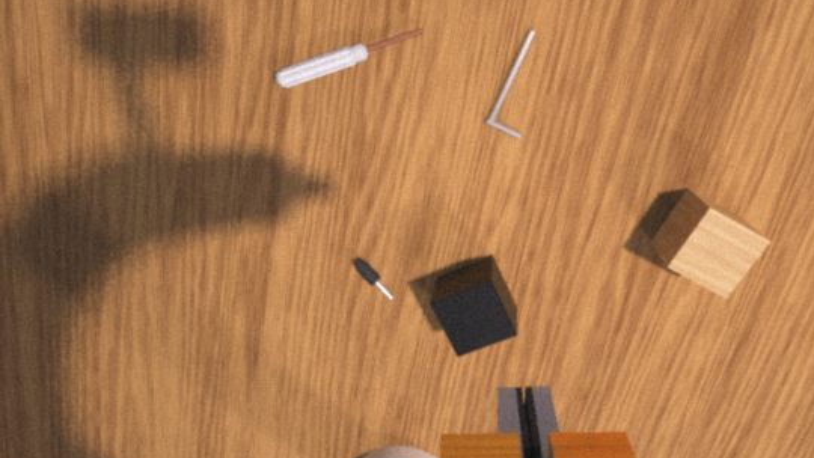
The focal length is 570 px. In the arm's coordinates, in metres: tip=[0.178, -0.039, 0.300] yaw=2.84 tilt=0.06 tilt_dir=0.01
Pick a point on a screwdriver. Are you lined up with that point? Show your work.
Screwdriver: at (333, 61)
Going straight down, the gripper lands at: (512, 154)
Offset right in the image ≈ -0.115 m
Offset up in the image ≈ 0.062 m
Image right, in the arm's axes = (cos(yaw), sin(yaw)) = (cos(2.84), sin(2.84)) = (-0.955, 0.297)
Image up, in the arm's axes = (-sin(yaw), cos(yaw)) = (-0.297, -0.955)
Move = offset right × image right + offset up × image up = -0.115 × (-0.955, 0.297) + 0.062 × (-0.297, -0.955) = (0.091, -0.093) m
New position = tip + move = (0.178, -0.039) + (0.091, -0.093) = (0.269, -0.132) m
Length of the move = √(0.091² + (-0.093)²) = 0.130 m
Lined up (within 0.02 m)? 0.130 ≥ 0.02, so no
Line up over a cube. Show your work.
Cube: at (475, 306)
Going straight down, the gripper lands at: (512, 154)
Offset right in the image ≈ -0.023 m
Offset up in the image ≈ -0.093 m
Image right, in the arm's axes = (cos(yaw), sin(yaw)) = (cos(2.84), sin(2.84)) = (-0.955, 0.297)
Image up, in the arm's axes = (-sin(yaw), cos(yaw)) = (-0.297, -0.955)
Move = offset right × image right + offset up × image up = -0.023 × (-0.955, 0.297) + (-0.093) × (-0.297, -0.955) = (0.050, 0.082) m
New position = tip + move = (0.178, -0.039) + (0.050, 0.082) = (0.228, 0.043) m
Length of the move = √(0.050² + 0.082²) = 0.096 m
Lined up before the move (within 0.02 m)? 0.096 ≥ 0.02, so no
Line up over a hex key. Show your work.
Hex key: at (507, 88)
Going straight down, the gripper lands at: (512, 154)
Offset right in the image ≈ -0.004 m
Offset up in the image ≈ 0.045 m
Image right, in the arm's axes = (cos(yaw), sin(yaw)) = (cos(2.84), sin(2.84)) = (-0.955, 0.297)
Image up, in the arm's axes = (-sin(yaw), cos(yaw)) = (-0.297, -0.955)
Move = offset right × image right + offset up × image up = -0.004 × (-0.955, 0.297) + 0.045 × (-0.297, -0.955) = (-0.010, -0.044) m
New position = tip + move = (0.178, -0.039) + (-0.010, -0.044) = (0.168, -0.083) m
Length of the move = √((-0.010)² + (-0.044)²) = 0.045 m
Lined up before the move (within 0.02 m)? 0.045 ≥ 0.02, so no
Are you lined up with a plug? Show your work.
Plug: at (371, 276)
Going straight down, the gripper lands at: (512, 154)
Offset right in the image ≈ -0.101 m
Offset up in the image ≈ -0.089 m
Image right, in the arm's axes = (cos(yaw), sin(yaw)) = (cos(2.84), sin(2.84)) = (-0.955, 0.297)
Image up, in the arm's axes = (-sin(yaw), cos(yaw)) = (-0.297, -0.955)
Move = offset right × image right + offset up × image up = -0.101 × (-0.955, 0.297) + (-0.089) × (-0.297, -0.955) = (0.123, 0.055) m
New position = tip + move = (0.178, -0.039) + (0.123, 0.055) = (0.301, 0.016) m
Length of the move = √(0.123² + 0.055²) = 0.135 m
Lined up (within 0.02 m)? 0.135 ≥ 0.02, so no
